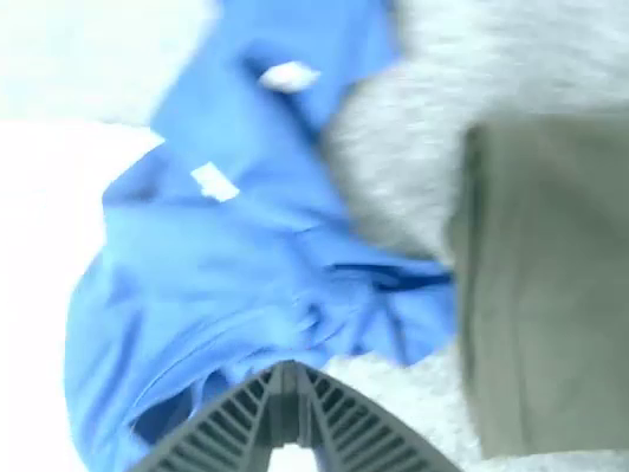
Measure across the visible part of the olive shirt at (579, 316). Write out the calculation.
Real size ≈ 16.2 cm
Edge pixels: (575, 114), (583, 450)
Size in the image = √((583 - 575)² + (450 - 114)²) = 336 px
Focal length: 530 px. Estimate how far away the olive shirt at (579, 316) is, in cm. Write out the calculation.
Distance from the camera = focal length · real size / size in the image = 530 · 16.2 / 336 = 25.6 cm
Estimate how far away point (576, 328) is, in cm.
25.8
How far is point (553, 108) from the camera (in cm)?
25.8
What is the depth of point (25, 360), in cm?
27.0
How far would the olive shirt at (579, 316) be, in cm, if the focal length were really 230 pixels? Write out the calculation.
Distance from the camera = focal length · real size / size in the image = 230 · 16.2 / 336 = 11.1 cm
